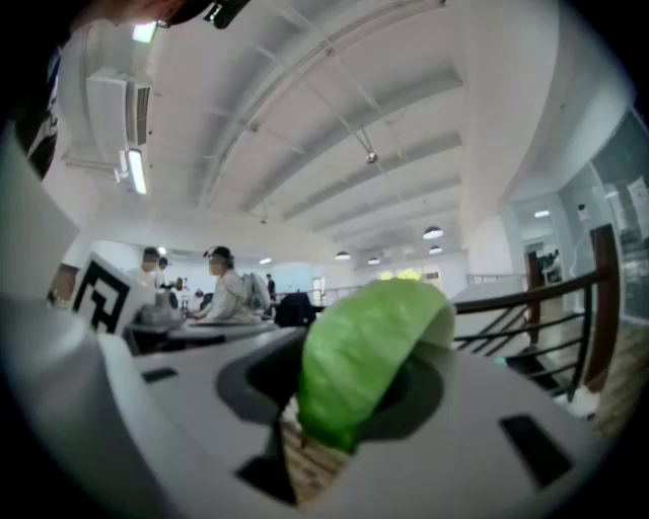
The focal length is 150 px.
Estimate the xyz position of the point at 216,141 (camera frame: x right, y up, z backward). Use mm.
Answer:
(-1876, 1942, -1876)

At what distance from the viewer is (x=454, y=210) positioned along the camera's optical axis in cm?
426.9

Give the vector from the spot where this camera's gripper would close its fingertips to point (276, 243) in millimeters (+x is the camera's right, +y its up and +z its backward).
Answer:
(-1767, 488, -5006)

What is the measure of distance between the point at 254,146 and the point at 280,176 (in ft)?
3.245

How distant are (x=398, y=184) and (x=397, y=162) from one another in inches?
35.27

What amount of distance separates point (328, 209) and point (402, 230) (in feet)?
11.468

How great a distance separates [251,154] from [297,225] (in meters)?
3.379

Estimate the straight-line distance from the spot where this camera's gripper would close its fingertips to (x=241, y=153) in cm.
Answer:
341.4

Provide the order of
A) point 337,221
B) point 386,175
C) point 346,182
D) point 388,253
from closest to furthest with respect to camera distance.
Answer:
point 386,175 < point 346,182 < point 337,221 < point 388,253

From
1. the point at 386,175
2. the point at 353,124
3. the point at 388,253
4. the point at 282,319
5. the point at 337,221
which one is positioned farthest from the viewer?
the point at 388,253

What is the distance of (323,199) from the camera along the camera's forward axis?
4324mm

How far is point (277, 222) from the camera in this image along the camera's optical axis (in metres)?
5.215

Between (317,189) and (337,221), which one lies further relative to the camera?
(337,221)

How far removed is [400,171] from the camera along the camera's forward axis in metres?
3.276

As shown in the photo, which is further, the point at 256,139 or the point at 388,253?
the point at 388,253

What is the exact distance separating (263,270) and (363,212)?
4180 millimetres

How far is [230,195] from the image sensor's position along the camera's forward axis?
11.772ft

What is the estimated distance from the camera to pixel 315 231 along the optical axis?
6.145 metres

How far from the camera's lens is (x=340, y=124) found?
2.126m

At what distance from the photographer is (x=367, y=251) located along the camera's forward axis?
7083 mm

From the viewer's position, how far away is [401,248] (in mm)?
6629

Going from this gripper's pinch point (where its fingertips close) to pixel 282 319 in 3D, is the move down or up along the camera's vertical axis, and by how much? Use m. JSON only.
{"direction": "down", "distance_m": 0.554}

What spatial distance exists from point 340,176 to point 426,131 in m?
2.219

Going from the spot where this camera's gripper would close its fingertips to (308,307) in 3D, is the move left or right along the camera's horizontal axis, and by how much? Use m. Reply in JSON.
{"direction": "left", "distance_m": 0.154}

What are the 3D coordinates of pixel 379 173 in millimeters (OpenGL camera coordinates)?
(1252, 1992, -3328)

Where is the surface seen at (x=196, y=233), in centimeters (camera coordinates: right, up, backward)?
(-368.8, 63.8, -349.6)

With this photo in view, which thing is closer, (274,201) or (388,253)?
(274,201)
